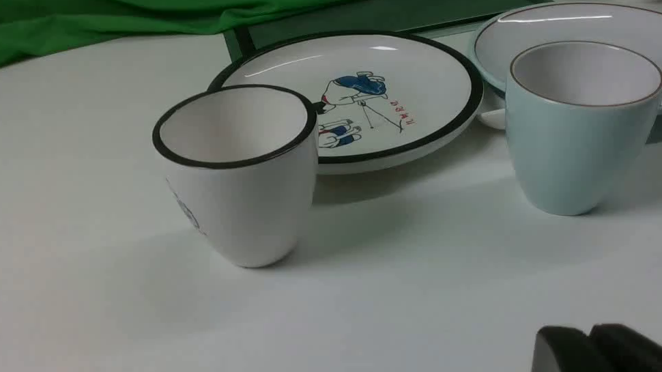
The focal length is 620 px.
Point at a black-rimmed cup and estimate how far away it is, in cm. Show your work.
Pixel: (235, 135)
Endpoints: (233, 86), (238, 265)
Span in pixels = √((238 - 233)² + (265 - 86)²) = 179 px
Physical span ≈ 9.2 cm
Distance from the camera = focal length × physical span / span in pixels = 620 × 9.2 / 179 = 31.9 cm
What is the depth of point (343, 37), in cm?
49.3
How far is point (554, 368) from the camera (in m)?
0.10
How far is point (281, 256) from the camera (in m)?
0.32
